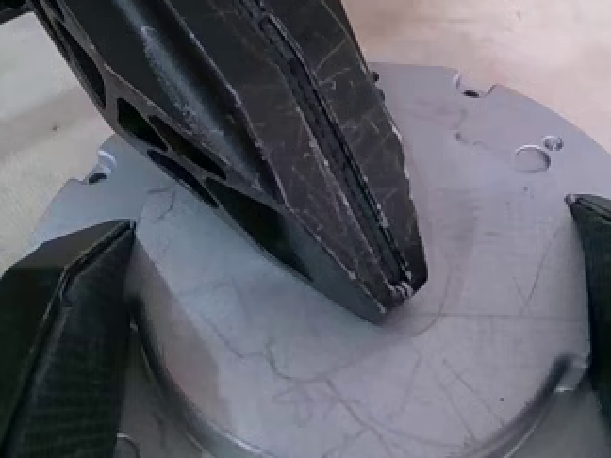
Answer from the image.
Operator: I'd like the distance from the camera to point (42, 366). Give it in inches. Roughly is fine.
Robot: 3
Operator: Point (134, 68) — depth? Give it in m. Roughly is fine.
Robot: 0.09
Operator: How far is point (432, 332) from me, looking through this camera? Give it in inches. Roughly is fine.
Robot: 4
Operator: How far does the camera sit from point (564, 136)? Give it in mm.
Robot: 112
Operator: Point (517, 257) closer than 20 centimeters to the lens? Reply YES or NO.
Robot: YES
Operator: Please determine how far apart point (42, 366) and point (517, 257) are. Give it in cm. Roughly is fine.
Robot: 6
